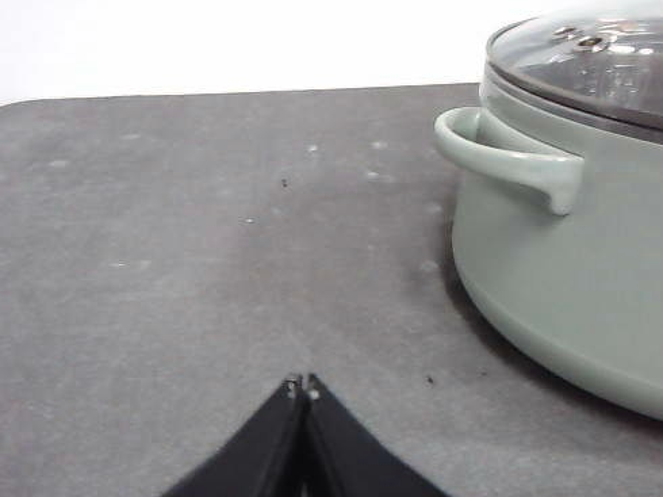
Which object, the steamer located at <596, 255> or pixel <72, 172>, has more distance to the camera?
Pixel <72, 172>.
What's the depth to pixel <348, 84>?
78.8 cm.
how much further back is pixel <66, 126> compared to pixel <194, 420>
38.2 cm.
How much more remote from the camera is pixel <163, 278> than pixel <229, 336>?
5.3 cm.
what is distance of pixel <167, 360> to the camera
32.5 cm.
